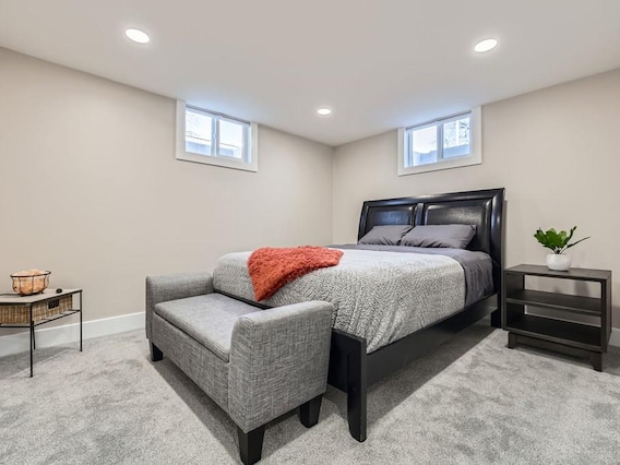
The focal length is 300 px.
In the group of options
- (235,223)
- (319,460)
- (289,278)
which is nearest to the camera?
(319,460)

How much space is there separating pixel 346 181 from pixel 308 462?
13.1 feet

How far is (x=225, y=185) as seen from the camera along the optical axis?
3.63 meters

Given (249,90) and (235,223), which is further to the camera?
(235,223)

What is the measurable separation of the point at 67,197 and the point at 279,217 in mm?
2341

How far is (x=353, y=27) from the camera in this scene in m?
2.10

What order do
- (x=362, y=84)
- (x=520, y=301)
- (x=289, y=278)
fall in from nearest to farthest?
(x=289, y=278), (x=520, y=301), (x=362, y=84)

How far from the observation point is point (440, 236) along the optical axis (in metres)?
3.10

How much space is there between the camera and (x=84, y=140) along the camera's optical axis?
2.70m

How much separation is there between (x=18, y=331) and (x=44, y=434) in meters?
1.46

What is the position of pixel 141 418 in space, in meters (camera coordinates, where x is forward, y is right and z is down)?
(1.55, -0.87, 0.96)

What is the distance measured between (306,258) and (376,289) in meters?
0.53

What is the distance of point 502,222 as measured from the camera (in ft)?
10.1

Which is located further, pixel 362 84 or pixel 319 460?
pixel 362 84

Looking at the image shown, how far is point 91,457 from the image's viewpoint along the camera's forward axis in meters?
1.28

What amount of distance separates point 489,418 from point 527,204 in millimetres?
2333

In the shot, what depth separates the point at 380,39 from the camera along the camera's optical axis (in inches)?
87.5

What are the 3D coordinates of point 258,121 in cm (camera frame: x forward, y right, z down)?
(386, -67, -143)

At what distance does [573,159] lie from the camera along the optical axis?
2.76 m

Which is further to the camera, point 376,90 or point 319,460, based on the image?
point 376,90

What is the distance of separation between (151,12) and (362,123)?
2.63m

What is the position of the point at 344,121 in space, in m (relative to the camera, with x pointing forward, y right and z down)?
(3.86, 0.45, -1.44)

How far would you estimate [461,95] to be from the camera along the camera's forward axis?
3089 mm
